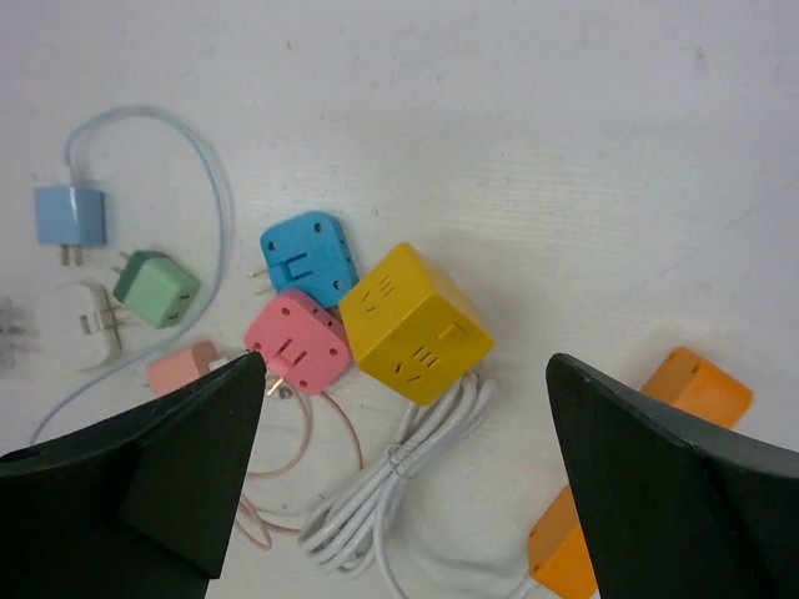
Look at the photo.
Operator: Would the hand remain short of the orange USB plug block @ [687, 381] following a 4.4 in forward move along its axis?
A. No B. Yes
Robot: A. No
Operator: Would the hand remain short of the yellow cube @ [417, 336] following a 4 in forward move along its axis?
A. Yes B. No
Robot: B. No
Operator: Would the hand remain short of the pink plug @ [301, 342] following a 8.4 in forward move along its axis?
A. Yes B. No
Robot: B. No
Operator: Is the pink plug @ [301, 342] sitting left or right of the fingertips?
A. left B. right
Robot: A. left
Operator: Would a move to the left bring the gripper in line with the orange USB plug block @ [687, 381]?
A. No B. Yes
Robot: A. No
